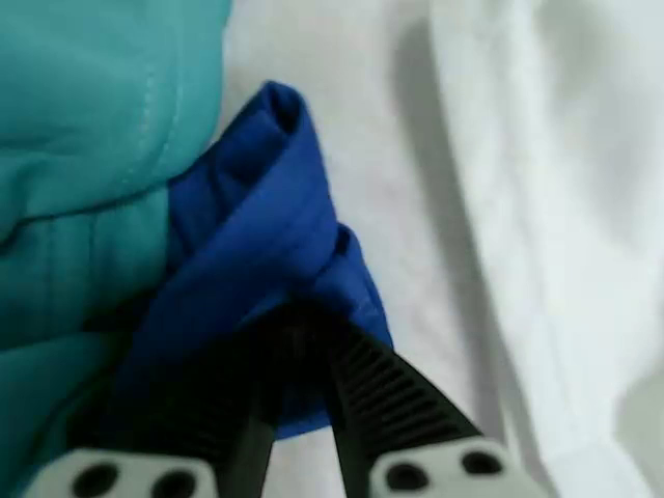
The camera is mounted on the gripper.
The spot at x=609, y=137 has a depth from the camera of 11 centimeters.
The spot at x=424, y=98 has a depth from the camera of 11 centimeters.
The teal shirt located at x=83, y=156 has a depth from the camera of 8 centimeters.
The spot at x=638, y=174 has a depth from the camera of 11 centimeters.
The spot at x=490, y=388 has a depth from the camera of 13 centimeters.
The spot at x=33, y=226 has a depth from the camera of 9 centimeters.
